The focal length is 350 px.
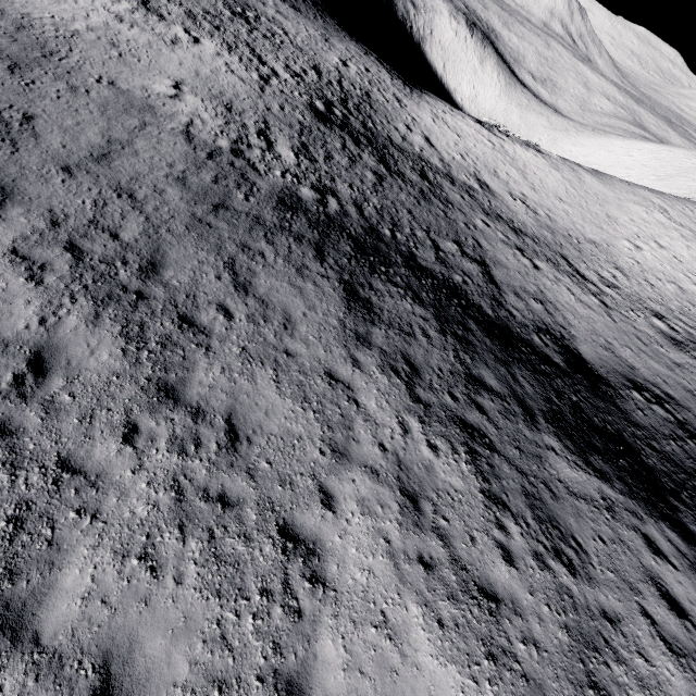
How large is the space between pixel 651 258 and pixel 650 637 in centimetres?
3190

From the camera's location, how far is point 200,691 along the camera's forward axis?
193 inches

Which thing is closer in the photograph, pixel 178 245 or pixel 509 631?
pixel 509 631

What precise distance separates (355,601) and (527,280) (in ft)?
64.0

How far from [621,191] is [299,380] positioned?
4378 cm

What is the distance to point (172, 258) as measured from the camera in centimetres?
1036

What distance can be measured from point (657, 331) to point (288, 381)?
23.5 meters

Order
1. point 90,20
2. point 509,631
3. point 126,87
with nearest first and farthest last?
point 509,631
point 126,87
point 90,20

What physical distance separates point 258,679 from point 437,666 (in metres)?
2.96

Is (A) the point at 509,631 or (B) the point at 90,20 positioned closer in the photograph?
(A) the point at 509,631

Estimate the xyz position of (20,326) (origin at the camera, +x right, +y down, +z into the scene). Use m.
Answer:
(-7.01, -0.45, 7.45)

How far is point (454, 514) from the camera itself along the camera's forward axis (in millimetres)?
7922

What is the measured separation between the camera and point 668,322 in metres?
22.3

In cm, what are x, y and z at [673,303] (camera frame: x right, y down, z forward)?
(2302, -311, 2459)

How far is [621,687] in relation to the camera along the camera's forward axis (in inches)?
253

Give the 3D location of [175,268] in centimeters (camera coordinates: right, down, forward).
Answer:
(-503, -233, 1016)

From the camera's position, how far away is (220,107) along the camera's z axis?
18359 millimetres

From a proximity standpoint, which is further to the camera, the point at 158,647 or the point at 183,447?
the point at 183,447

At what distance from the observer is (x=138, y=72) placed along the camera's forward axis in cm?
1722

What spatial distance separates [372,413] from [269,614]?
15.8 feet

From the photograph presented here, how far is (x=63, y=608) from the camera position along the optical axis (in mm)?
5043

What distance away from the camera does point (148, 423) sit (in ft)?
23.4

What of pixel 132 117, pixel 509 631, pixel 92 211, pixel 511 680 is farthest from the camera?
pixel 132 117
